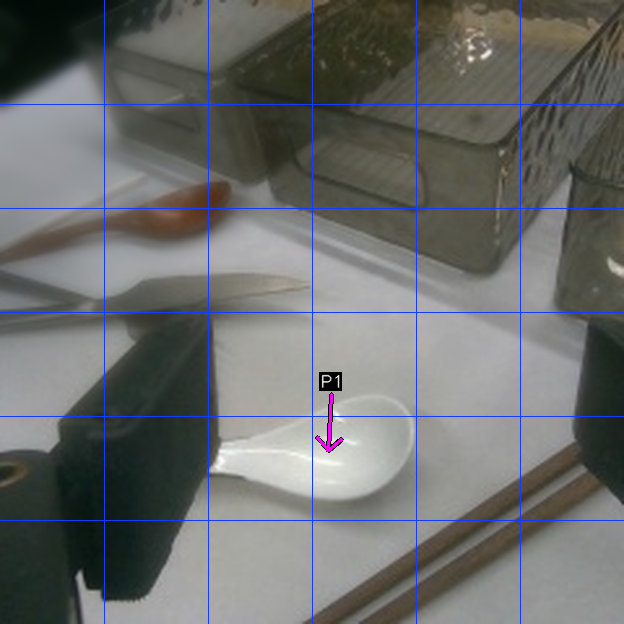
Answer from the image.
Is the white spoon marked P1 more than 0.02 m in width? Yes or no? yes
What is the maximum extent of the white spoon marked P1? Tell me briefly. The actual length of the white spoon marked P1 is close to 0.067 m.
